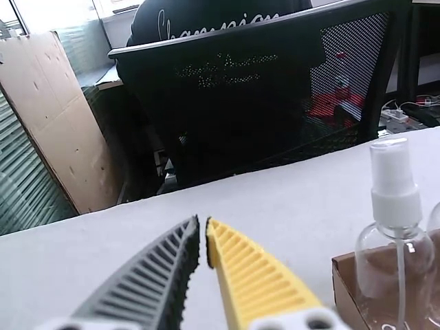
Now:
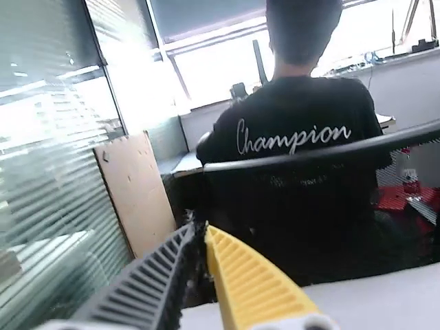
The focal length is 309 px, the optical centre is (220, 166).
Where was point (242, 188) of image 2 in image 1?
[165, 90]
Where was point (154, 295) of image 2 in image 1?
on the gripper
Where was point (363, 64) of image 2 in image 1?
out of view
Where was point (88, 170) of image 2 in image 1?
out of view
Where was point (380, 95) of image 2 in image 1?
hidden
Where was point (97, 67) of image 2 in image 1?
out of view
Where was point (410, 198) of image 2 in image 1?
[340, 103]
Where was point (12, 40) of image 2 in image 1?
out of view
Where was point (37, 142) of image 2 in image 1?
out of view
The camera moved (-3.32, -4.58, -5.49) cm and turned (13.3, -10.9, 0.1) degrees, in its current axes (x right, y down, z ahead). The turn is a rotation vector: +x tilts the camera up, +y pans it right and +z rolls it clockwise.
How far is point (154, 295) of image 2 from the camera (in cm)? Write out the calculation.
Match in image 1: it moves with the camera, so can't triangulate
Depth by eye ≈ 8.7 cm
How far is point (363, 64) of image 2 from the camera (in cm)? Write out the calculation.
Match in image 1: out of view, so can't triangulate
Depth by eye ≈ 168.9 cm
